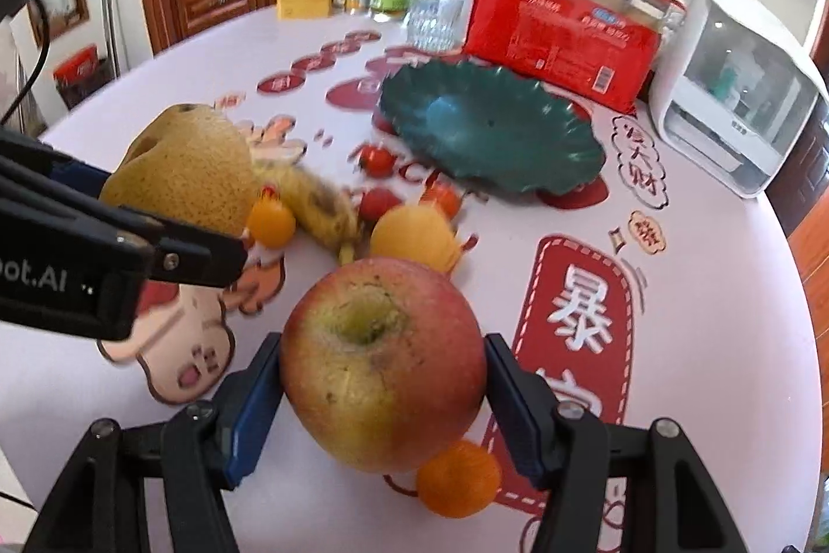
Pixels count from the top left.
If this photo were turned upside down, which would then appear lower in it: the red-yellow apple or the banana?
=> The banana.
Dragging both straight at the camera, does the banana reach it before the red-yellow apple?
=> No.
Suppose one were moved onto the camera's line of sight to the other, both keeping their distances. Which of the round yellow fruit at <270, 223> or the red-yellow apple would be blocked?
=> The round yellow fruit.
